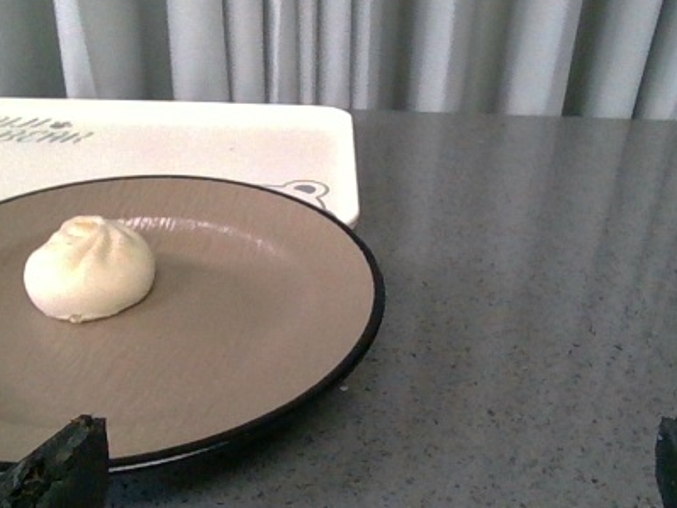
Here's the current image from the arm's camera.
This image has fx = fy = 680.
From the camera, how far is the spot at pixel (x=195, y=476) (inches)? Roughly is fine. 10 in
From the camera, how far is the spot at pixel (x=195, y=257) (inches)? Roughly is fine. 14 in
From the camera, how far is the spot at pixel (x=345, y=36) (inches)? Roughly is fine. 26 in
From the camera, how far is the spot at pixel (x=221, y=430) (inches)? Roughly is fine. 8 in
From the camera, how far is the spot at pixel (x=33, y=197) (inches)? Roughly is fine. 14 in
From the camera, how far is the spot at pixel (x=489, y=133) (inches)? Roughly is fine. 25 in
